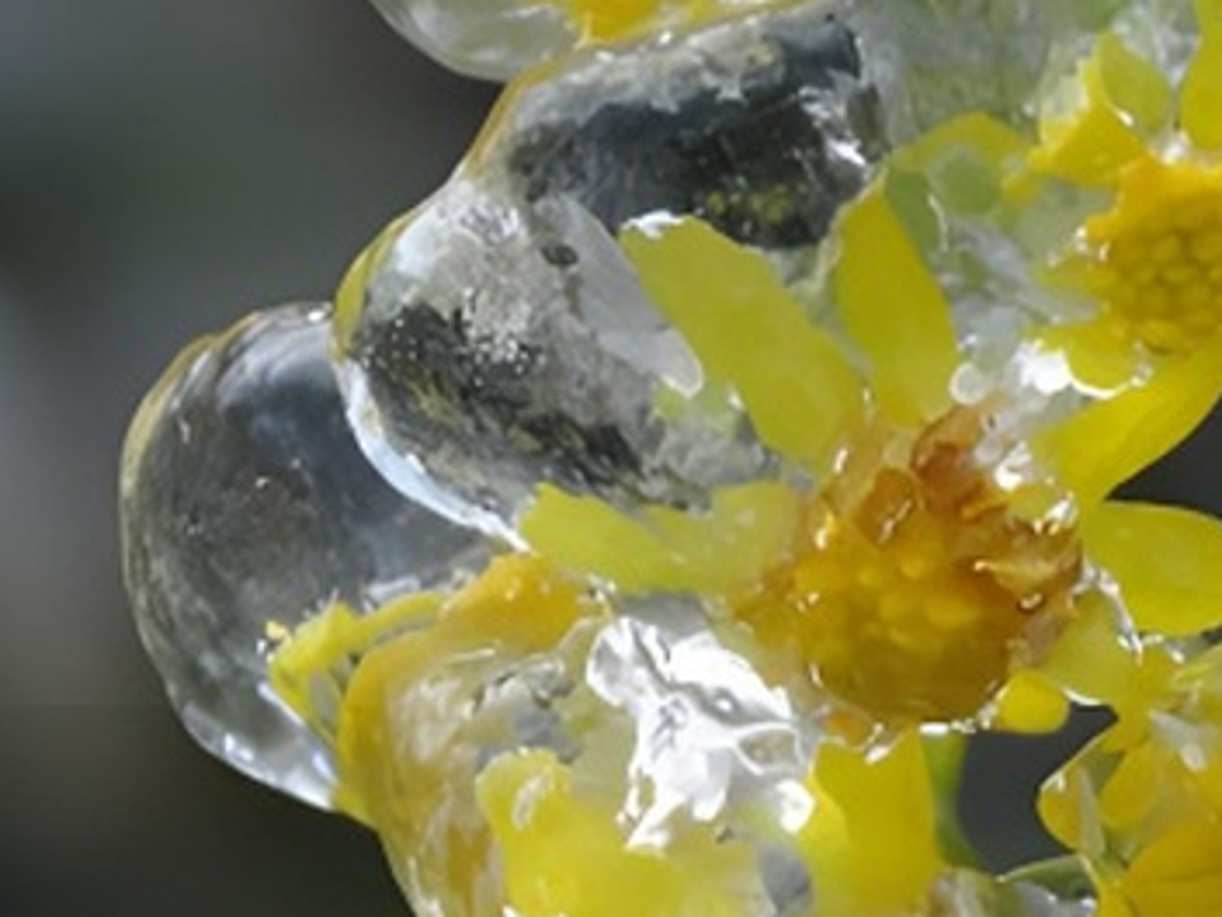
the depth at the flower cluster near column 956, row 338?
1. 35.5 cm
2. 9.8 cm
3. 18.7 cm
3.
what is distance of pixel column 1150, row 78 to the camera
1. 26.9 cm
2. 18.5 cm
2.
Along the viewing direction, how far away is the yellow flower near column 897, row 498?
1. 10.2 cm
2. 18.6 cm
2.
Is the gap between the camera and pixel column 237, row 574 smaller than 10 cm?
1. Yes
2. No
2.
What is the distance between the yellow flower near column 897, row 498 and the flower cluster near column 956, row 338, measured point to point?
0.5 cm
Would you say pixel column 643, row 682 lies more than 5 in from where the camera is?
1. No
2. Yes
2.
